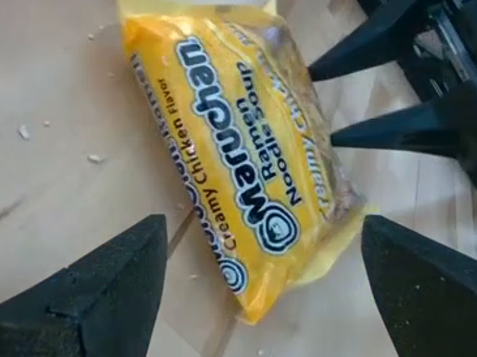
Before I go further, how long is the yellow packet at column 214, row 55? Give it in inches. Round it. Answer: around 6 in
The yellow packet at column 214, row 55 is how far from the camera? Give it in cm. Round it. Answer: around 19 cm
